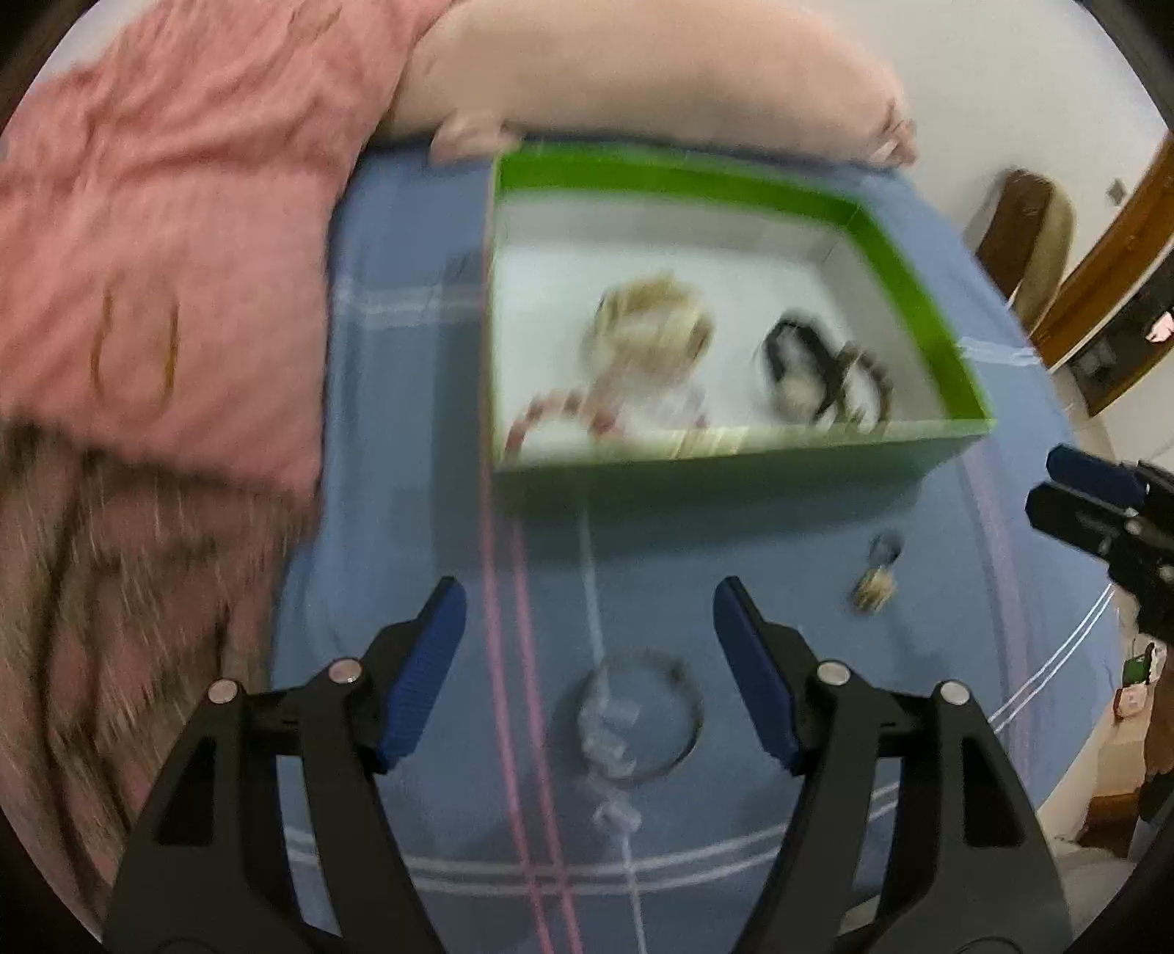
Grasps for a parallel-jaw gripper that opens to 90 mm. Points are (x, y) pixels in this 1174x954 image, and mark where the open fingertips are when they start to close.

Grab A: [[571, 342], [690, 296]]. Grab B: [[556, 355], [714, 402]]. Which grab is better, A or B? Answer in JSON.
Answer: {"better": "A", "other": "slips"}

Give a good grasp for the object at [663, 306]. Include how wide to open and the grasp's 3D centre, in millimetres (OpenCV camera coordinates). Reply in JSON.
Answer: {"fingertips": [[580, 307], [723, 357]], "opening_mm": 87, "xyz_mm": [38, -78, 248]}

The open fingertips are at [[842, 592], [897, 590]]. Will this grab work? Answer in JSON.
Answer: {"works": true}

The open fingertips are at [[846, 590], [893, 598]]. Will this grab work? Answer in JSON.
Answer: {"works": true}

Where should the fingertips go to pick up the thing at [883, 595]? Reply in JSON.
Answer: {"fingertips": [[864, 557], [877, 627]]}

